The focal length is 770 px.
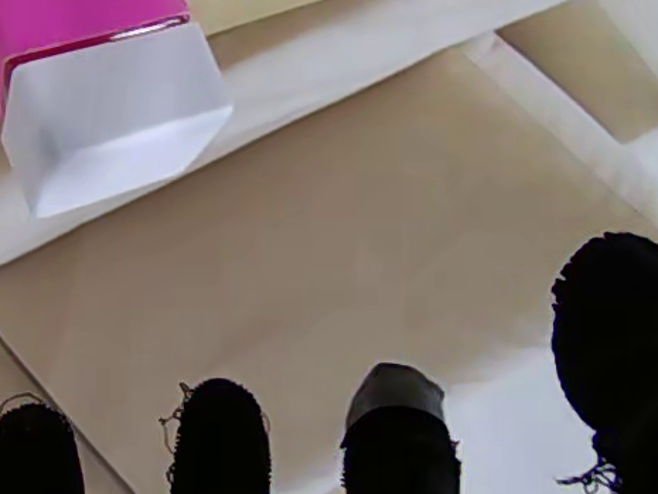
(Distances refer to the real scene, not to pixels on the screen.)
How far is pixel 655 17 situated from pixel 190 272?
420 millimetres

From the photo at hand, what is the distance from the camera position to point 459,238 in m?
0.53

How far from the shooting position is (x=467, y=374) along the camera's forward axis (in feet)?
1.66

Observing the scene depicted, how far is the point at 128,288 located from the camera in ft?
1.55

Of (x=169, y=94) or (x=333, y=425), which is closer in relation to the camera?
(x=169, y=94)

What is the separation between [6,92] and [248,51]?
0.34m

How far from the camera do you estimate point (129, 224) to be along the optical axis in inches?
19.11

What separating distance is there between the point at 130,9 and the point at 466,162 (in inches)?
14.58

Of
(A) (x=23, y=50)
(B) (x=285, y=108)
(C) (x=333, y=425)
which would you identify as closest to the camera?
(A) (x=23, y=50)

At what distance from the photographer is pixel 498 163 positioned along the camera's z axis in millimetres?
560

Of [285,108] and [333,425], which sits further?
[285,108]

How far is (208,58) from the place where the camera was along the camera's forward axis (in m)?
0.22

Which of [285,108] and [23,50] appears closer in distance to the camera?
[23,50]

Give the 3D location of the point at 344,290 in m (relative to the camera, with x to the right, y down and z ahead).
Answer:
(0.008, 0.028, 0.503)

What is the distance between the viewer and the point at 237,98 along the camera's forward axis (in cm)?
51.7

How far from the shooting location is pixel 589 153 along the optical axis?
22.86 inches

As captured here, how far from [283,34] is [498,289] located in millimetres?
226

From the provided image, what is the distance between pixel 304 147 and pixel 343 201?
45 millimetres

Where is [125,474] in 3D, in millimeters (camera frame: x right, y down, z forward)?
(-119, 132, 439)

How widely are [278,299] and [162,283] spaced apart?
0.243 ft

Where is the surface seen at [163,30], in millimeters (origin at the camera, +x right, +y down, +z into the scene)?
(-48, -63, 219)

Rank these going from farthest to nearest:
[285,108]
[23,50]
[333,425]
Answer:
[285,108]
[333,425]
[23,50]

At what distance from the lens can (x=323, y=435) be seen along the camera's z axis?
0.47 meters
